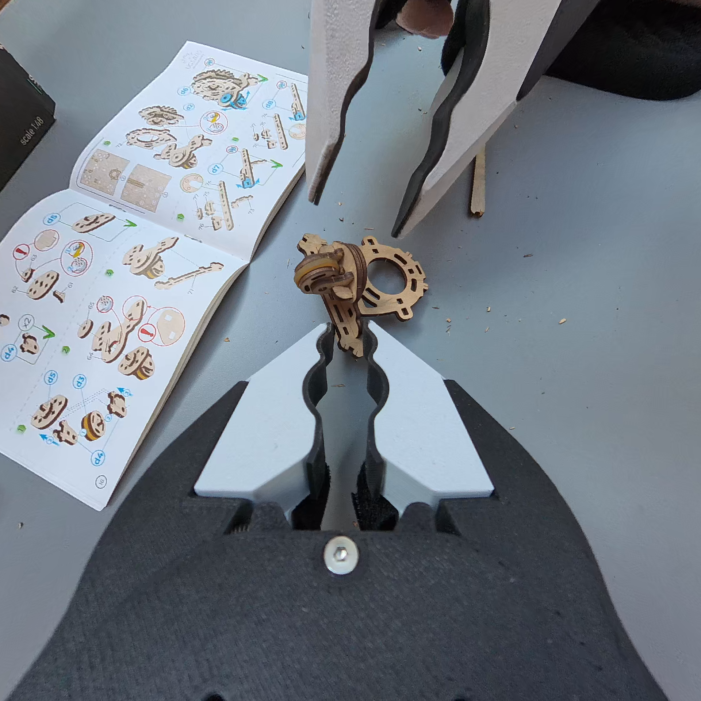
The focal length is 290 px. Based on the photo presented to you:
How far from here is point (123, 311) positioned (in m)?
0.166

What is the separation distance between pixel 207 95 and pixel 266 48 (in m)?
0.062

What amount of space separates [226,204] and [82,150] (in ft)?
0.407

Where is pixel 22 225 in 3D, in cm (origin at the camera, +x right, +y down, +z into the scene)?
(-20.2, -7.7, 18.2)

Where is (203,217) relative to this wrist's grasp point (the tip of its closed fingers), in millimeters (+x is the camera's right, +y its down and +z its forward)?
(-92, -70, 33)

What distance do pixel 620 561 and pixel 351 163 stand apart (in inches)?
10.37

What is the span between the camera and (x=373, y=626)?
0.139 feet

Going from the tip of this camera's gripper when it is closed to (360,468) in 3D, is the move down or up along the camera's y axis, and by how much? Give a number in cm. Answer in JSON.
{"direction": "down", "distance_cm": 7.4}

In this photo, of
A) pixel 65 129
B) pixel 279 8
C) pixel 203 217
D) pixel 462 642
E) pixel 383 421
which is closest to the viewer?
pixel 462 642

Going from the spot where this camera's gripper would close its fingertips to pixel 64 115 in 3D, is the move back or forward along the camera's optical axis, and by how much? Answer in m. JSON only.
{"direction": "forward", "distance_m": 0.064}

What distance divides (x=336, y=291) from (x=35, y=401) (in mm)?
176

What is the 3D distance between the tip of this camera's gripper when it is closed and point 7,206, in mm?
249

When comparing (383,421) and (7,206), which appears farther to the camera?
(7,206)

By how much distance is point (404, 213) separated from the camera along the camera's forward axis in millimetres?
132

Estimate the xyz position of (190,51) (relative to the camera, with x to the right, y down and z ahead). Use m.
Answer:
(-0.125, -0.233, 0.229)

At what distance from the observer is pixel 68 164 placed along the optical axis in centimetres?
20.6

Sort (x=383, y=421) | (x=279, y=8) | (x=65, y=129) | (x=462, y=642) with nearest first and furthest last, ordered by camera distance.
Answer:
(x=462, y=642), (x=383, y=421), (x=65, y=129), (x=279, y=8)

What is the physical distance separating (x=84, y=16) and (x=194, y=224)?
0.240m

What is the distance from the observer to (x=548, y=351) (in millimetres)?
162

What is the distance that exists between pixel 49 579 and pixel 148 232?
190 mm

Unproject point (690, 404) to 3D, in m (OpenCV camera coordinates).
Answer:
(0.175, 0.028, 0.152)

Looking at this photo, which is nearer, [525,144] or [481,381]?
[481,381]

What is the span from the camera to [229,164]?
0.195m

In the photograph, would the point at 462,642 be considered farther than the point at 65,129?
No

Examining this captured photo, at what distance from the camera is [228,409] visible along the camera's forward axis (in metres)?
0.085

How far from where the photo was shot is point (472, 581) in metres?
0.047

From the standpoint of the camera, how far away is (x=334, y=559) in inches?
2.06
